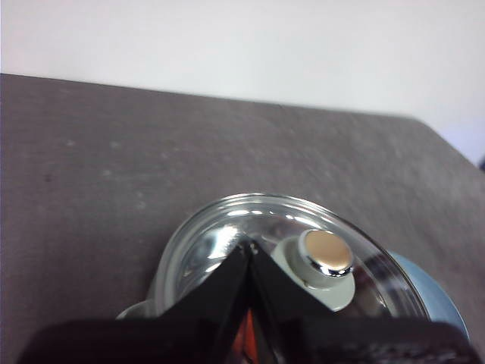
### Find the distance between the lid near (271,219) and the camera.
36.9 centimeters

### To grab the lid near (271,219), do I steer left or right?
right

